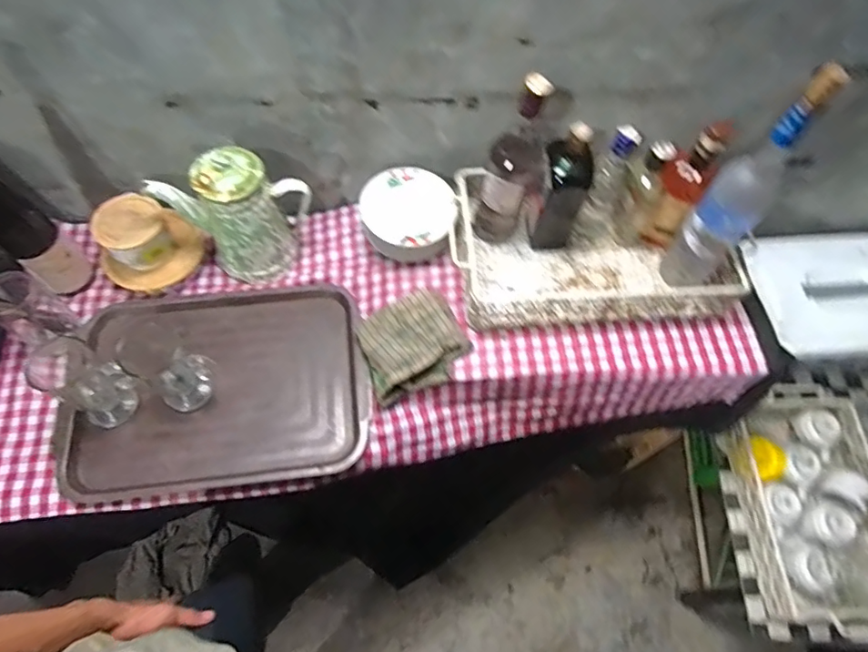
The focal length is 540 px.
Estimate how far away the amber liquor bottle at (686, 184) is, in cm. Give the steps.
Edge pixels: (723, 120), (648, 244)
Physical size ≈ 21.6 cm
Size in the image = √((723 − 648)² + (244 − 120)²) = 145 px
Distance = focal length × physical size ÷ size in the image = 540 × 21.6 ÷ 145 = 80.4 cm
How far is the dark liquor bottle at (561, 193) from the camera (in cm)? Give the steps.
Edge pixels: (578, 121), (553, 249)
Physical size ≈ 19.4 cm
Size in the image = √((578 − 553)² + (249 − 121)²) = 130 px
Distance = focal length × physical size ÷ size in the image = 540 × 19.4 ÷ 130 = 80.6 cm
